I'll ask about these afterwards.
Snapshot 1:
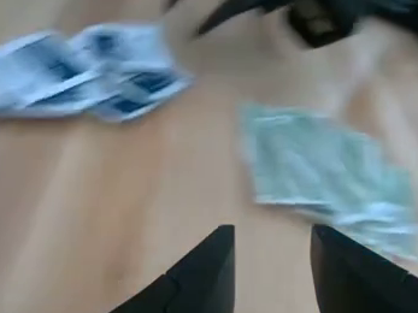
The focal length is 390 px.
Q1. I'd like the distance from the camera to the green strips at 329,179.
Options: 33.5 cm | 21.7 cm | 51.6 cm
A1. 21.7 cm

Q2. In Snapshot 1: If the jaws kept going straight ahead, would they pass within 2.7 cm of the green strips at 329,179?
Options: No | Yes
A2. No

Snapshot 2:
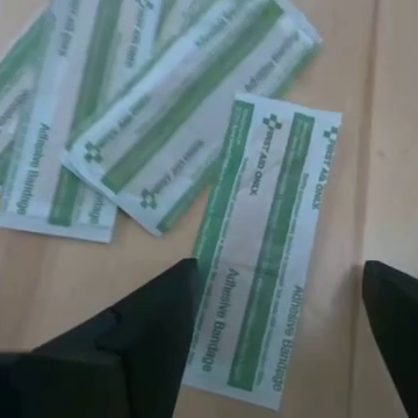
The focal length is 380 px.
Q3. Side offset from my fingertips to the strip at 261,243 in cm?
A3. left: 0.6 cm

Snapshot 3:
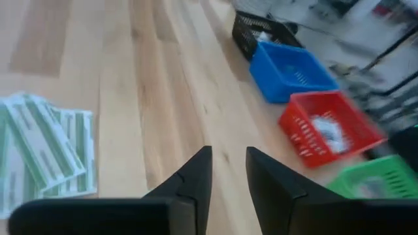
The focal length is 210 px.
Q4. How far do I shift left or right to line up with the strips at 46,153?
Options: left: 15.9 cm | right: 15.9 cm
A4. left: 15.9 cm

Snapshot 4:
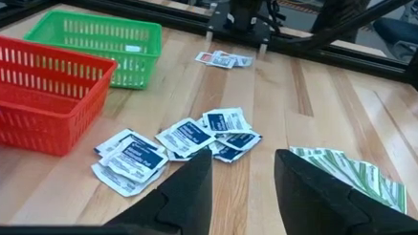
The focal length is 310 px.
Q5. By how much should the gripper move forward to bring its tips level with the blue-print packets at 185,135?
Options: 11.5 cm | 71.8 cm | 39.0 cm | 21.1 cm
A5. 21.1 cm

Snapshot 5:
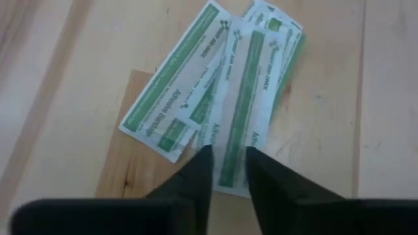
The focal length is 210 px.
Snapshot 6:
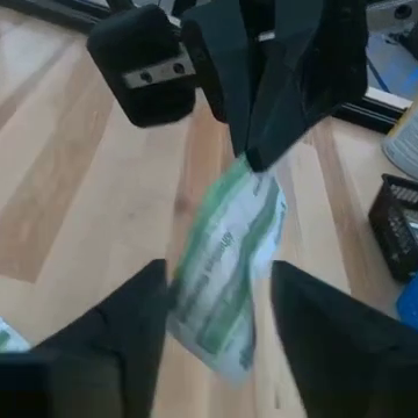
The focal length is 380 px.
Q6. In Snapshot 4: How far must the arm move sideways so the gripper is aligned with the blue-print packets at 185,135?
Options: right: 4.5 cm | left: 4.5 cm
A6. left: 4.5 cm

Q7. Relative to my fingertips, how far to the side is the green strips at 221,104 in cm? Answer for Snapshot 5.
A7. left: 0.5 cm

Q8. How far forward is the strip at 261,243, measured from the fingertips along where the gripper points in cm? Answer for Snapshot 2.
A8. 0.7 cm

